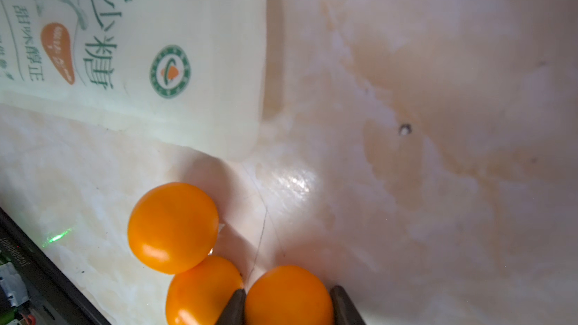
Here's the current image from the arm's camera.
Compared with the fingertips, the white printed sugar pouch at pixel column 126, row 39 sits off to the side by 6 cm left.
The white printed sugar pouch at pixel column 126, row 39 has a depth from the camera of 9 cm.
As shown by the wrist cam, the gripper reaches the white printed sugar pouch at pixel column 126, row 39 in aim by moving up.
